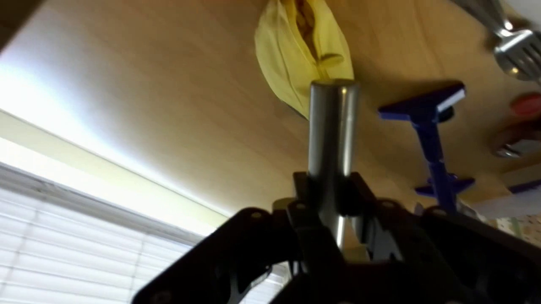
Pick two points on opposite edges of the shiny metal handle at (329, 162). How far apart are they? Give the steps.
True size ≈ 2.0 cm
Edge pixels: (308, 160), (350, 164)
Size in the image = √((350 - 308)² + (164 - 160)²) = 42 px
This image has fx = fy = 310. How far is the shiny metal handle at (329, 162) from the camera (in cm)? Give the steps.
Distance from the camera = focal length · true size / size in the image = 310 · 2.0 / 42 = 14.8 cm
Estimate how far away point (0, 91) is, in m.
0.415
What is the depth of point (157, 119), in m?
0.444
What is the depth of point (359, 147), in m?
0.487
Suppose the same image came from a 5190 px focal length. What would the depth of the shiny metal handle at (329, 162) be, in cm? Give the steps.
Distance from the camera = focal length · true size / size in the image = 5190 · 2.0 / 42 = 247.1 cm
